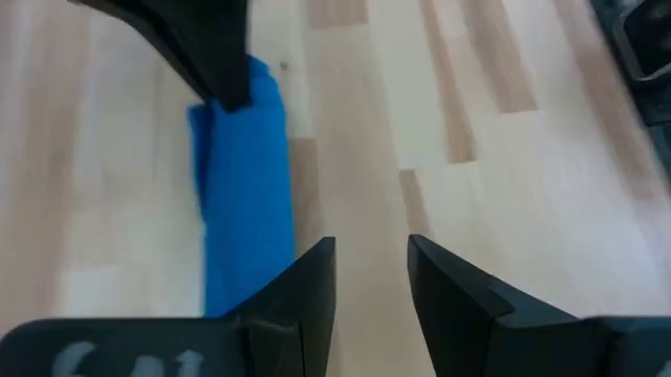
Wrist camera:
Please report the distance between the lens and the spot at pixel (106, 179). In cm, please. 18.6 cm
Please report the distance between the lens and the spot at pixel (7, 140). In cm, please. 19.3 cm
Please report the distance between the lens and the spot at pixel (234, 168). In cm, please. 17.0 cm
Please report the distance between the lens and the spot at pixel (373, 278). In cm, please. 16.9 cm
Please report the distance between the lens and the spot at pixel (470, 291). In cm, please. 6.7 cm
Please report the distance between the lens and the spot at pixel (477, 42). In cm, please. 21.1 cm
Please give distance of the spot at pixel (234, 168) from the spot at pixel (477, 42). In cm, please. 16.6 cm
